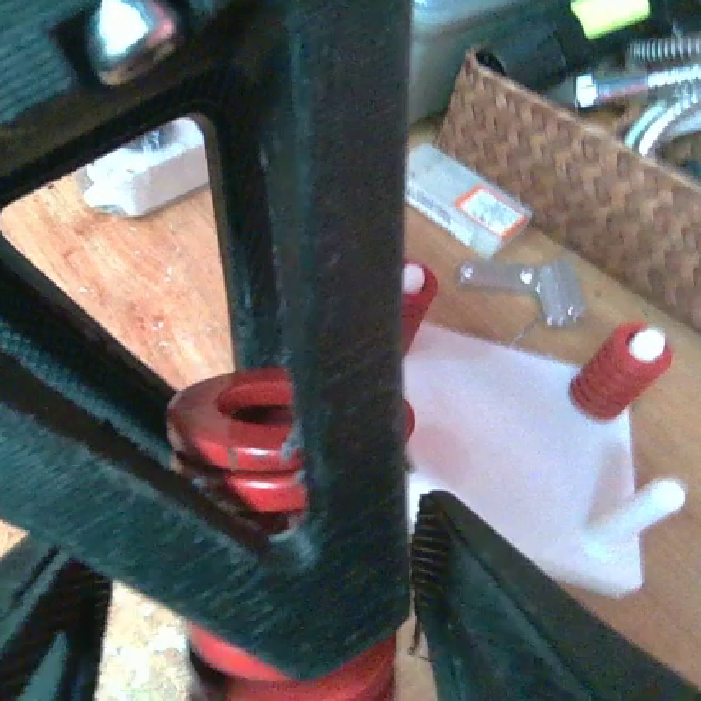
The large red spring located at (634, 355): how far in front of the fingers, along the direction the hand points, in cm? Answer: 19.9 cm.
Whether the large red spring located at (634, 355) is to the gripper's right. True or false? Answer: true
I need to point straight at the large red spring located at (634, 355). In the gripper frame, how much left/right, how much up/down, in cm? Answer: Right 18.0 cm; down 9.0 cm.
